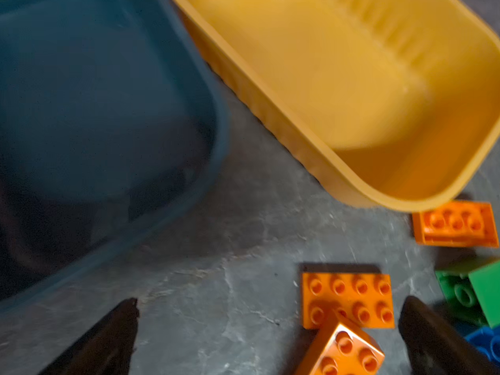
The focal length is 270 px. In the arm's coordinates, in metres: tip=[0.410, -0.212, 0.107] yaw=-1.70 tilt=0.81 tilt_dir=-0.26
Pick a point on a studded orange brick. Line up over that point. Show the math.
Studded orange brick: pixel (356, 295)
Where the gripper would land: (248, 289)
Offset right in the image ~ 0.074 m
Offset up in the image ~ -0.004 m
Image right, in the arm's axes = (cos(yaw), sin(yaw)) = (cos(-1.70), sin(-1.70)) = (-0.129, -0.992)
Image up, in the arm's axes = (-sin(yaw), cos(yaw)) = (0.992, -0.129)
Move = offset right * image right + offset up * image up = 0.074 * (-0.129, -0.992) + (-0.004) * (0.992, -0.129) = (-0.014, -0.073) m
Goal = tip + move = (0.410, -0.212) + (-0.014, -0.073) = (0.396, -0.285) m
Length of the move = sqrt((-0.014)**2 + (-0.073)**2) = 0.074 m
Lined up before the move (within 0.02 m)? 0.074 >= 0.02, so no
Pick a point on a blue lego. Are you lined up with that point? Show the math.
Blue lego: pixel (499, 343)
Where the gripper would land: (248, 289)
Offset right in the image ~ 0.170 m
Offset up in the image ~ -0.033 m
Image right, in the arm's axes = (cos(yaw), sin(yaw)) = (cos(-1.70), sin(-1.70)) = (-0.129, -0.992)
Image up, in the arm's axes = (-sin(yaw), cos(yaw)) = (0.992, -0.129)
Move = offset right * image right + offset up * image up = 0.170 * (-0.129, -0.992) + (-0.033) * (0.992, -0.129) = (-0.055, -0.164) m
Goal = tip + move = (0.410, -0.212) + (-0.055, -0.164) = (0.355, -0.376) m
Length of the move = sqrt((-0.055)**2 + (-0.164)**2) = 0.173 m
Lined up (within 0.02 m)? 0.173 >= 0.02, so no
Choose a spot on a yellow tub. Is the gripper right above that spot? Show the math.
Yellow tub: pixel (364, 65)
Where the gripper would land: (248, 289)
Offset right in the image ~ 0.105 m
Offset up in the image ~ 0.177 m
Image right, in the arm's axes = (cos(yaw), sin(yaw)) = (cos(-1.70), sin(-1.70)) = (-0.129, -0.992)
Image up, in the arm's axes = (-sin(yaw), cos(yaw)) = (0.992, -0.129)
Move = offset right * image right + offset up * image up = 0.105 * (-0.129, -0.992) + 0.177 * (0.992, -0.129) = (0.162, -0.127) m
Goal = tip + move = (0.410, -0.212) + (0.162, -0.127) = (0.572, -0.339) m
Length of the move = sqrt(0.162**2 + (-0.127)**2) = 0.206 m
Lined up (within 0.02 m)? 0.206 >= 0.02, so no
